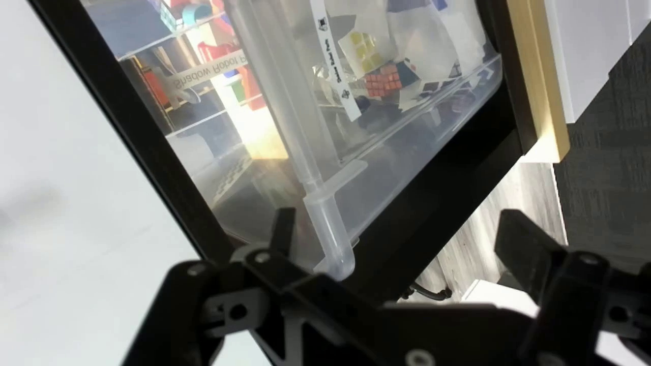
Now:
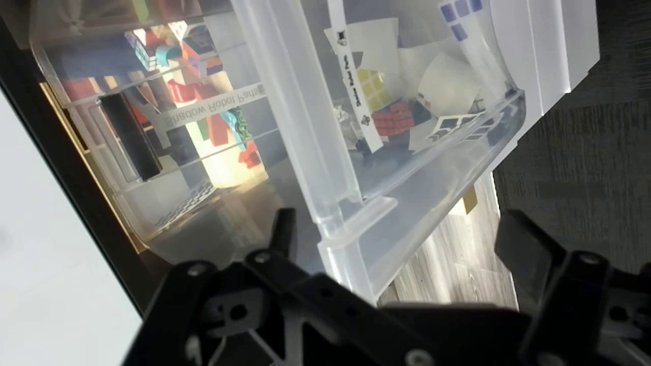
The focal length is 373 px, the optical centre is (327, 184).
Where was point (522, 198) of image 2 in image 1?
[580, 151]
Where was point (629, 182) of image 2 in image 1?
out of view
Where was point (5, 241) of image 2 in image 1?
[53, 203]
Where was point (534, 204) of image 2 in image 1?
[594, 156]
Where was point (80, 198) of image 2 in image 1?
[138, 146]
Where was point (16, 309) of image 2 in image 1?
[76, 289]
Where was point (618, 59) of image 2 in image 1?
out of view
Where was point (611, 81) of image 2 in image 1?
out of view
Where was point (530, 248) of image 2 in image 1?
on the gripper
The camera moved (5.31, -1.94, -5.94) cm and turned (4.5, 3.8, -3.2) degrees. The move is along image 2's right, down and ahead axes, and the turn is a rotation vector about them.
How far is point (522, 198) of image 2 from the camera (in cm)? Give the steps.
Match in image 1: (580, 151)
Lens distortion: small
Without the rotation = (580, 151) rotated by (-4.5, -3.8, 3.2) degrees = (545, 194)
Shift in x = 545 - 522 = 23 px
Pixels from centre = 545 - 327 = 218 px
Depth = (focal length * move right - pixels from centre * move ahead) / shift = (373 * 5.31 - 218 * (-5.94)) / 23 = (1980.63 - (-1294.92)) / 23 = 3275.55 / 23 = 142.4 cm
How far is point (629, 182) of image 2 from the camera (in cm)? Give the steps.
Match in image 1: out of view, so can't triangulate
Depth: about 115.5 cm
